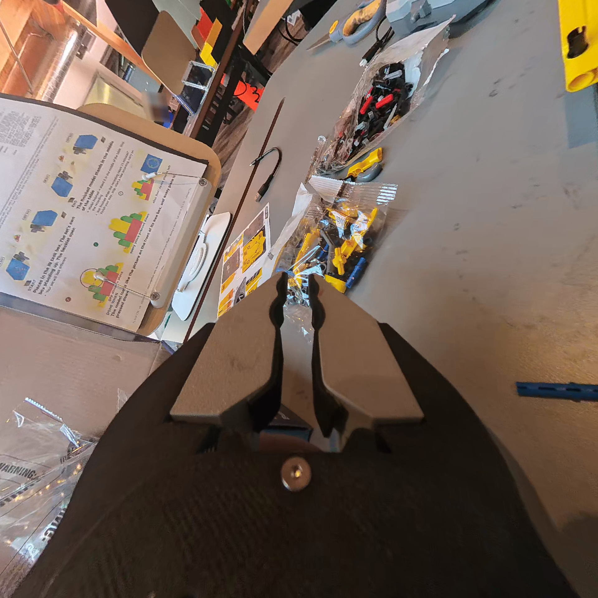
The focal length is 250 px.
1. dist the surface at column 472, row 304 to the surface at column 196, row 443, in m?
0.134 m
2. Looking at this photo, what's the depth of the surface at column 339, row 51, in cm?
35.4 cm
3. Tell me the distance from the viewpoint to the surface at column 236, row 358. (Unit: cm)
8.0 cm
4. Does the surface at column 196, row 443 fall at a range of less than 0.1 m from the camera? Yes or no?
yes
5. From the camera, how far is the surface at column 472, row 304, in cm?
12.6 cm
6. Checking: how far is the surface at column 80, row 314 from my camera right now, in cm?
35.4 cm
